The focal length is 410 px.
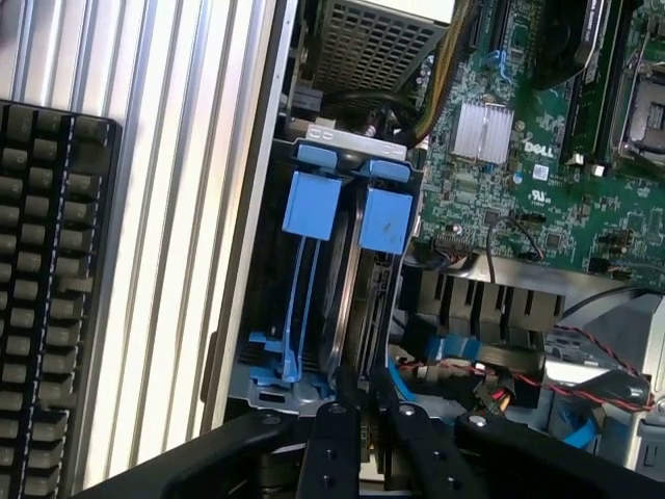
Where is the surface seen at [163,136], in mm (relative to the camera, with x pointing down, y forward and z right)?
(-92, 320, -132)

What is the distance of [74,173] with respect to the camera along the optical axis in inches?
11.04

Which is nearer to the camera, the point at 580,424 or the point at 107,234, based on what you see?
the point at 580,424

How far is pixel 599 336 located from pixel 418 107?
22.2cm

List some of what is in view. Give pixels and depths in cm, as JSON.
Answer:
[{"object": "disk", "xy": [358, 301], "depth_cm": 18.7}, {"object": "keyboard", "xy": [52, 301], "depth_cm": 28.0}]

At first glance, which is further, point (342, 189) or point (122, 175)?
point (122, 175)

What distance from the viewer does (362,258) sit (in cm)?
18.6

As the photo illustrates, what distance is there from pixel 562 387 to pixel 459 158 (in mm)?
178

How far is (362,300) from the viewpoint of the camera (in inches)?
7.36

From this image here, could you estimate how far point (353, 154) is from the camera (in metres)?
0.181

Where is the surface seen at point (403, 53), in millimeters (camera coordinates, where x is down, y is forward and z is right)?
(-99, 200, 35)

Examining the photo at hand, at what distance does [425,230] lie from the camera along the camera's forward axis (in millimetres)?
328

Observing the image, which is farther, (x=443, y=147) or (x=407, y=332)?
(x=443, y=147)

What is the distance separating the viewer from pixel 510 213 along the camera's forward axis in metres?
0.334

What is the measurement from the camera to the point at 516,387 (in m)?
0.252

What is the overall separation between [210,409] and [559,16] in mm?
341

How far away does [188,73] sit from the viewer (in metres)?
0.321

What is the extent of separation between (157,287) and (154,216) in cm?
5.6
